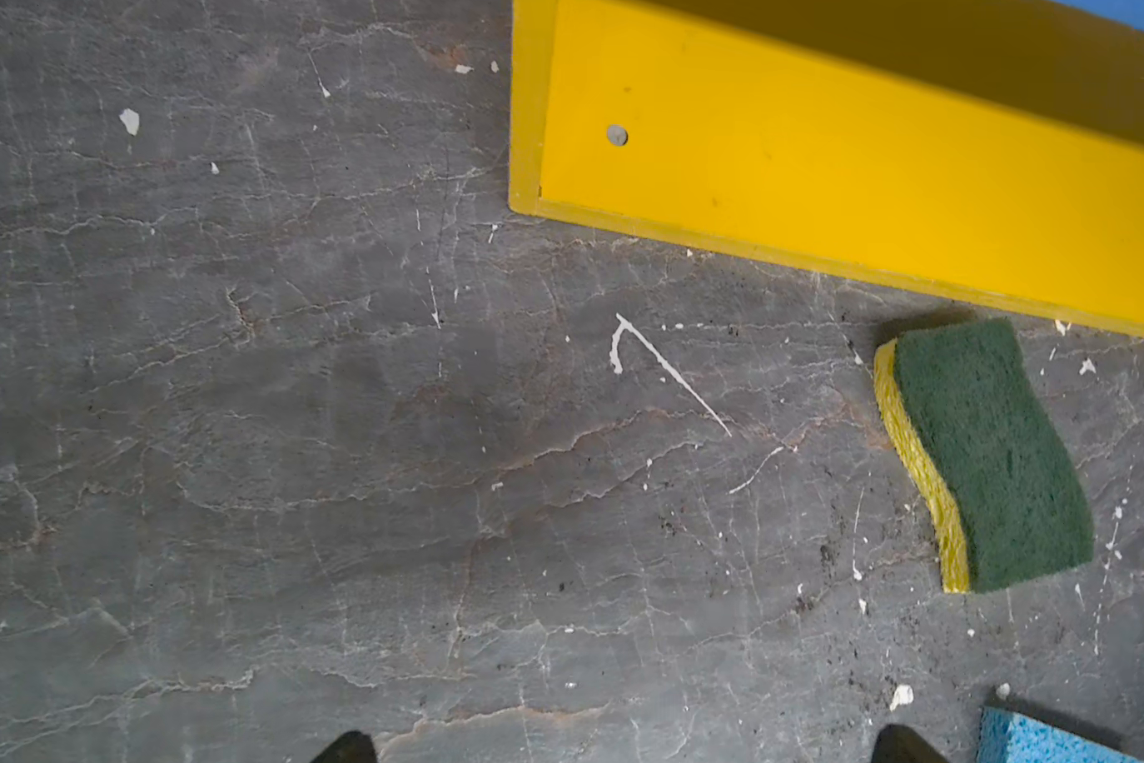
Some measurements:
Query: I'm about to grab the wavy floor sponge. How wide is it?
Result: 67 mm
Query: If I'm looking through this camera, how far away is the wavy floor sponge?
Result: 246 mm
